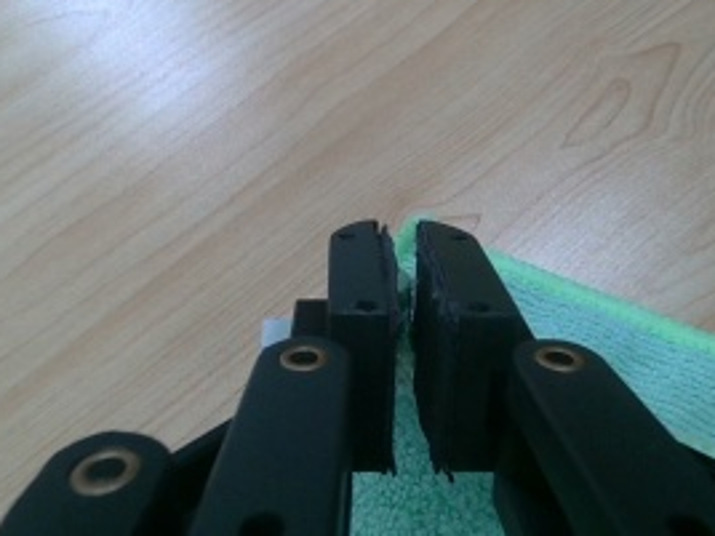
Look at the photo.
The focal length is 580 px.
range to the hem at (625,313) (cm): 15
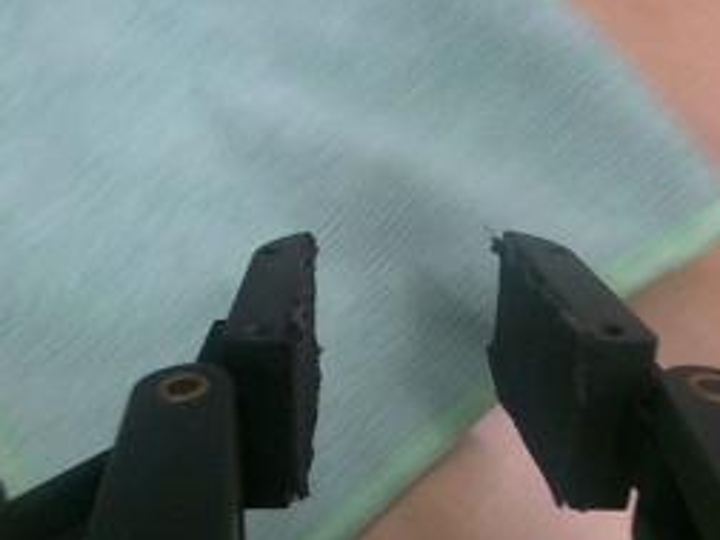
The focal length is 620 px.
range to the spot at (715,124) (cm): 17
